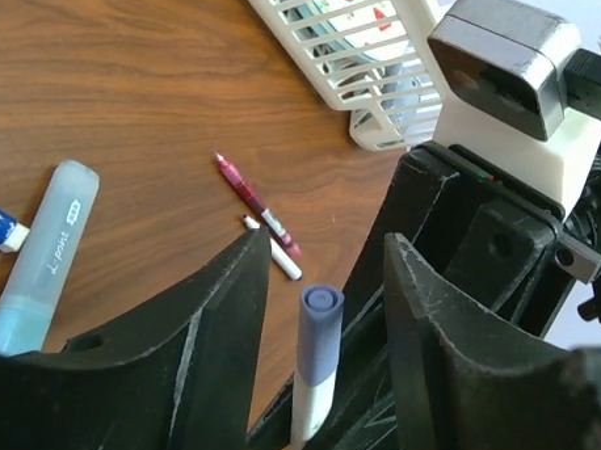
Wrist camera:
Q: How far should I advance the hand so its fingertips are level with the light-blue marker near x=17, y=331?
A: roughly 0.009 metres
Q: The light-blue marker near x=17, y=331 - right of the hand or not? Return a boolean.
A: false
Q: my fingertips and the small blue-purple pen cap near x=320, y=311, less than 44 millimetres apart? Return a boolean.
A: true
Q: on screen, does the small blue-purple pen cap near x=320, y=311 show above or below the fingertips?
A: below
